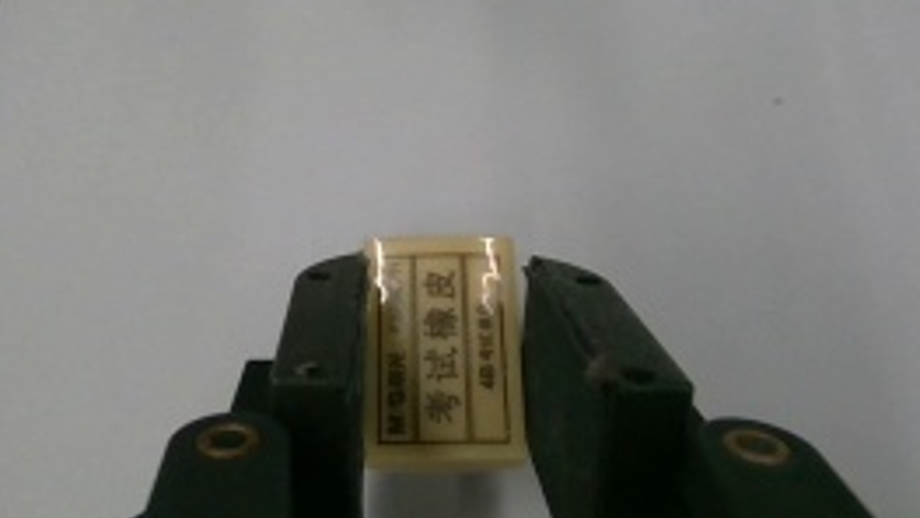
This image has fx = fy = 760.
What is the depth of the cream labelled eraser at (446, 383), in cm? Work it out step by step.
Actual size ≈ 2.6 cm
Edges: (446, 239), (446, 467)
Apparent size = 467 − 239 = 228 px
Depth = focal length × actual size ÷ apparent size = 760 × 2.6 ÷ 228 = 8.7 cm
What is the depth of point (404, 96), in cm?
15.1
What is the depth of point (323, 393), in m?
0.07
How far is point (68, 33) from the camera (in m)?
0.17
